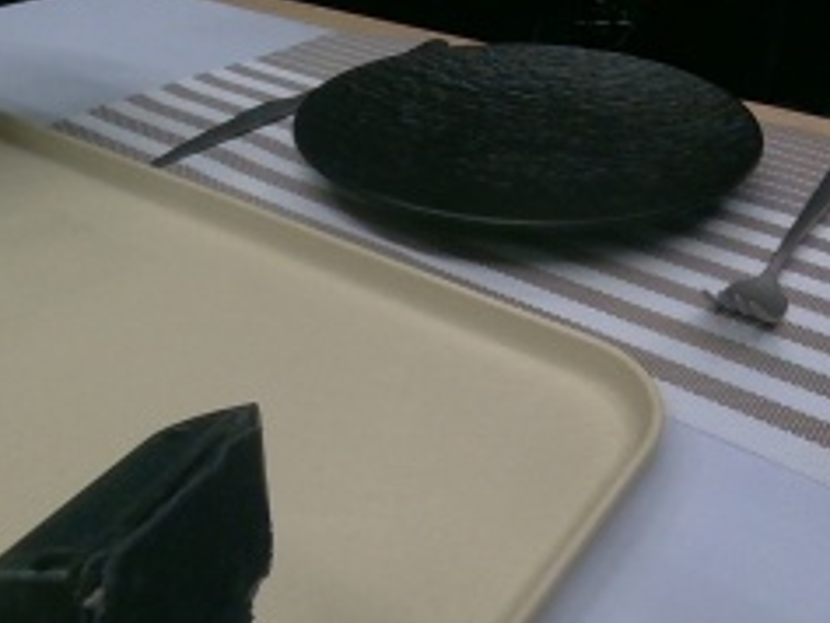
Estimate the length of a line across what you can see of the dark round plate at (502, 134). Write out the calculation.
Physical size ≈ 20.3 cm
Opposite edges: (295, 136), (761, 136)
Size in the image = 761 − 295 = 466 px
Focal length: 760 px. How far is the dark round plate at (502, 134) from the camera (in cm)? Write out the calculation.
Distance = focal length × physical size / size in the image = 760 × 20.3 / 466 = 33.1 cm
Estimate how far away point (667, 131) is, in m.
0.359
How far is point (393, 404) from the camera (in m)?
0.227
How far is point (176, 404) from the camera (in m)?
0.225
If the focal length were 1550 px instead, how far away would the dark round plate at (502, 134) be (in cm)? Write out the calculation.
Distance = focal length × physical size / size in the image = 1550 × 20.3 / 466 = 67.5 cm
